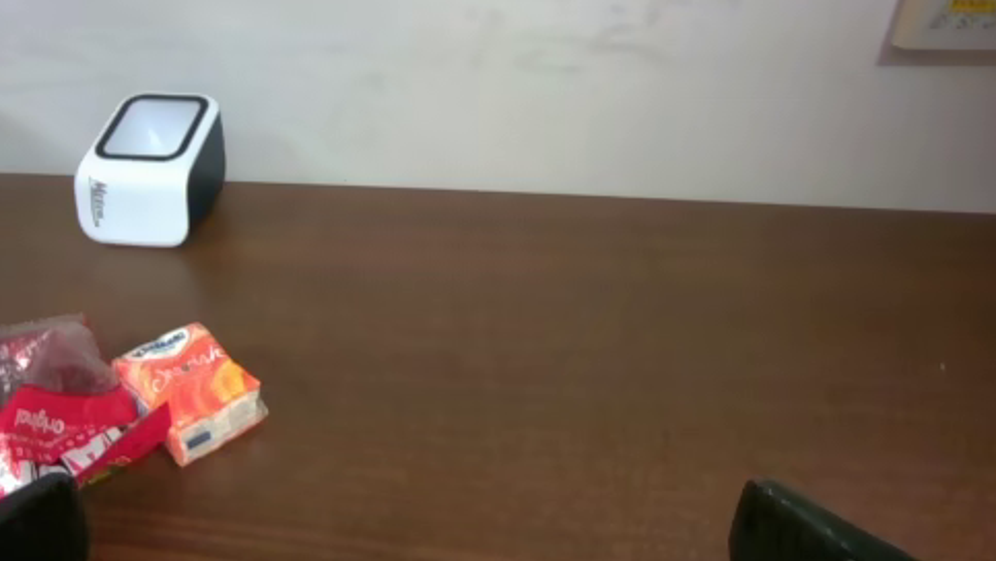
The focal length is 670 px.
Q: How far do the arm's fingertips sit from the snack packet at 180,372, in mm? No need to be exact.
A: 273 mm
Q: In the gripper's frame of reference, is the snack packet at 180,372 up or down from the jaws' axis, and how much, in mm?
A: 120 mm down
